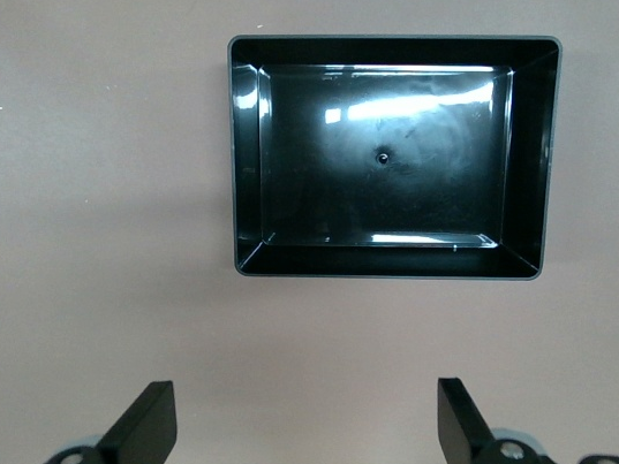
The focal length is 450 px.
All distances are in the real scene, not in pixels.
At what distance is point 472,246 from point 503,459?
0.484 metres

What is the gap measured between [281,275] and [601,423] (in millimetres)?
482

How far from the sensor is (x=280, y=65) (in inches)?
20.88

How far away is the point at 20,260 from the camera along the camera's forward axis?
61.0 centimetres

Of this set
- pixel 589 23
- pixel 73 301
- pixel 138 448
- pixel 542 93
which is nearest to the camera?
pixel 138 448

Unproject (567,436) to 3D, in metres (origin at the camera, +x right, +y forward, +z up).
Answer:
(0.354, 0.590, -0.281)

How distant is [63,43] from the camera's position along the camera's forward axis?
54.7cm

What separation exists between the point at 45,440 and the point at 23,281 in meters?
0.239

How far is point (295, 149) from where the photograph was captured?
1.806ft

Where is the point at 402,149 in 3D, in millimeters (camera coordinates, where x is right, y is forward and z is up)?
(114, 537, 101)

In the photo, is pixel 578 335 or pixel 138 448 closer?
pixel 138 448

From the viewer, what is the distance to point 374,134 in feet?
1.759

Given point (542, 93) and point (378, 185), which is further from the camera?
point (378, 185)

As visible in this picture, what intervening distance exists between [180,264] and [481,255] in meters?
0.382

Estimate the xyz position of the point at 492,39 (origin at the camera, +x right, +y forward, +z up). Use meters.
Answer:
(0.182, 0.428, 0.192)

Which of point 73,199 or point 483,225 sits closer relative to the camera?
point 483,225

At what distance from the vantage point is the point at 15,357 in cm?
64.2

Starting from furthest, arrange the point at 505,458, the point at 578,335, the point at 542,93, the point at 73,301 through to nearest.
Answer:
1. the point at 73,301
2. the point at 578,335
3. the point at 542,93
4. the point at 505,458

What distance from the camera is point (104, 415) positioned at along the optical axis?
64.7 cm

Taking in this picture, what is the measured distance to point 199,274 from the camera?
0.593m

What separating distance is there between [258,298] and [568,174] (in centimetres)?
41.9

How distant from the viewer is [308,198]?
0.562 metres

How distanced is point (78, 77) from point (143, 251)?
227mm
